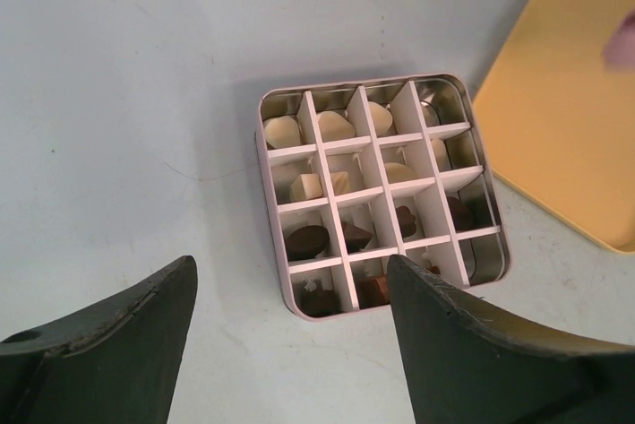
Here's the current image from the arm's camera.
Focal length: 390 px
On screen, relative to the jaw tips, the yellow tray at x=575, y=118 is higher.
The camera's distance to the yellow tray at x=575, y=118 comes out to 40.3 centimetres.
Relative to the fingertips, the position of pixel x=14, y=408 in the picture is lower.
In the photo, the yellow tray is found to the right of the gripper.
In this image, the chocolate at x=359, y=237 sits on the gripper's right.
